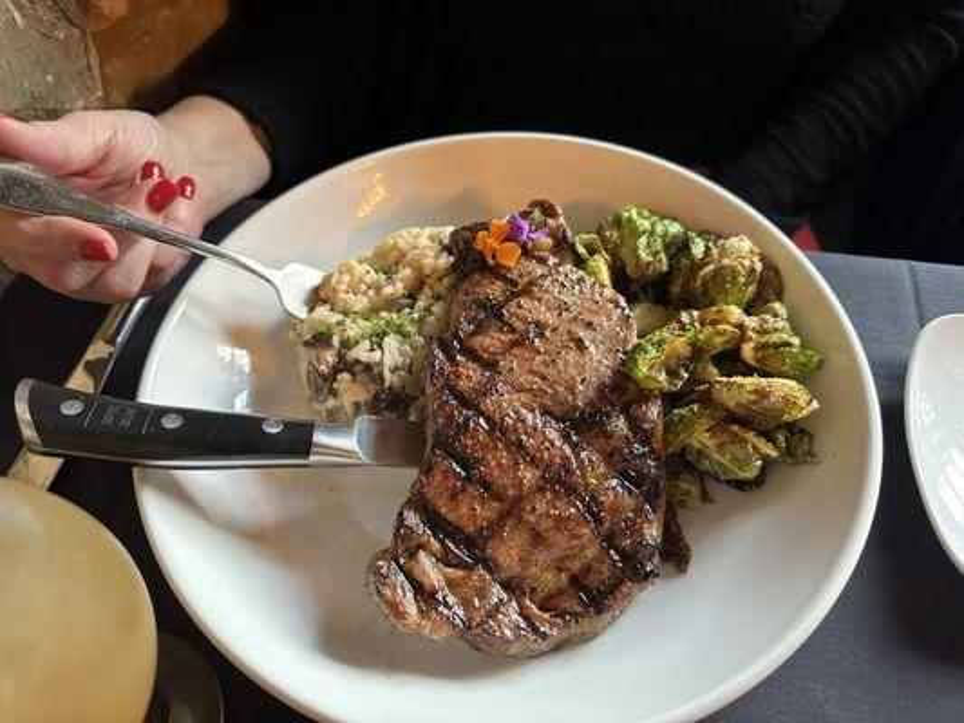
In the real scene, the grilled ribeye steak located at x=529, y=463 and the fried brussels sprout located at x=762, y=400 are separated by 92 millimeters, point to point.
The estimated depth of the steak knife located at x=199, y=434 from the camera is 460 millimeters.
The mushroom risotto has a depth from the camera of 519 millimeters.
Measured from the camera, the farther of the spot at x=145, y=58 and the spot at x=861, y=610 is the spot at x=145, y=58.
Measured in 3D, the distance from the steak knife located at x=199, y=434 to the mushroom risotto located at x=377, y=326 is 93 millimeters.
